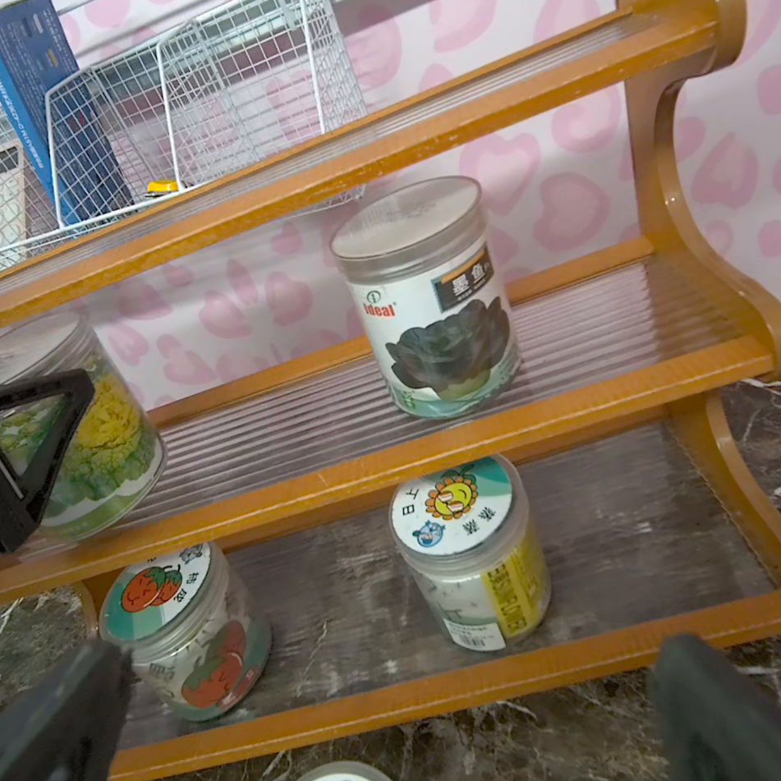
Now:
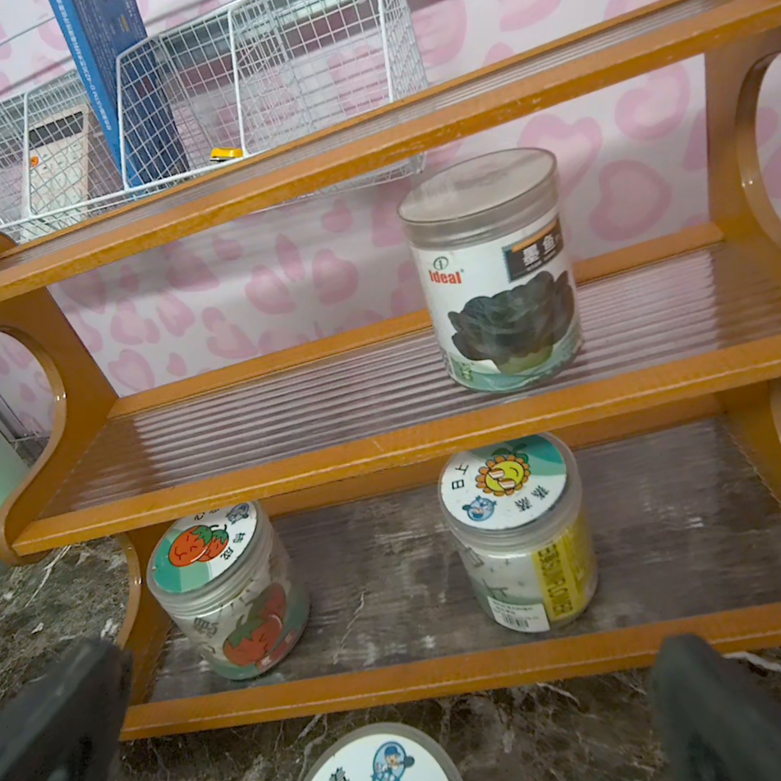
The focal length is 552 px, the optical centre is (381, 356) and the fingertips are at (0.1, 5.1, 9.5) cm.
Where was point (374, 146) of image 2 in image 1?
[298, 186]
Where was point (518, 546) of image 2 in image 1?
[468, 569]
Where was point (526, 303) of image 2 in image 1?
[459, 331]
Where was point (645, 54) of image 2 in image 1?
[554, 89]
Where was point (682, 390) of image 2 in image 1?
[613, 409]
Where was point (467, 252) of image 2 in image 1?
[398, 286]
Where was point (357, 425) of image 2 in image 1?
[309, 456]
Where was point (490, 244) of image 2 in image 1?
[420, 277]
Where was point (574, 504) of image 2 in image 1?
[521, 523]
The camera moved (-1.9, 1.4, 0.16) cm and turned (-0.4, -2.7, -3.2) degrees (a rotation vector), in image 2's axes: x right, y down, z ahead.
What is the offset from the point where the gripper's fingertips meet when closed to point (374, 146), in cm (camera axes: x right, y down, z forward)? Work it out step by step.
Match in image 1: (298, 186)
Lens distortion: small
With the camera's turn undone = (298, 186) rotated by (0.4, 2.7, 3.2) degrees = (334, 179)
Disparity in x = 334 - 374 = -40 px
Pixels from centre = 334 - 381 = -47 px
Depth = (focal length * move right - pixels from centre * move ahead) / disparity = (552 * (-1.9) - (-47) * 0.16) / (-40) = (-1048.8 - (-7.52)) / (-40) = -1041.28 / (-40) = 26.0 cm
Right of the camera ~ -0.4 cm
Down from the camera ~ -9.2 cm
From the fingertips = (right, down, depth) - fingertips = (-0.4, -9.2, 26.0) - (0.1, 5.1, 9.5) = (-0.5, -14.3, 16.5) cm
Would closing now pinch that exact spot? no
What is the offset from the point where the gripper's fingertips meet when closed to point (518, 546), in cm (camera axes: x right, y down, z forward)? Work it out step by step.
Match in image 1: (468, 569)
Lens distortion: small
With the camera's turn undone = (468, 569) rotated by (0.4, 2.7, 3.2) degrees = (483, 572)
Disparity in x = 483 - 518 = -35 px
Pixels from centre = 483 - 381 = 102 px
Depth = (focal length * move right - pixels from centre * move ahead) / disparity = (552 * (-1.9) - 102 * 0.16) / (-35) = (-1048.8 - 16.32) / (-35) = -1065.12 / (-35) = 30.4 cm
Right of the camera ~ 7.6 cm
Down from the camera ~ 9.7 cm
From the fingertips = (right, down, depth) - fingertips = (7.6, 9.7, 30.4) - (0.1, 5.1, 9.5) = (7.5, 4.6, 20.9) cm
Would closing now pinch that exact spot? no
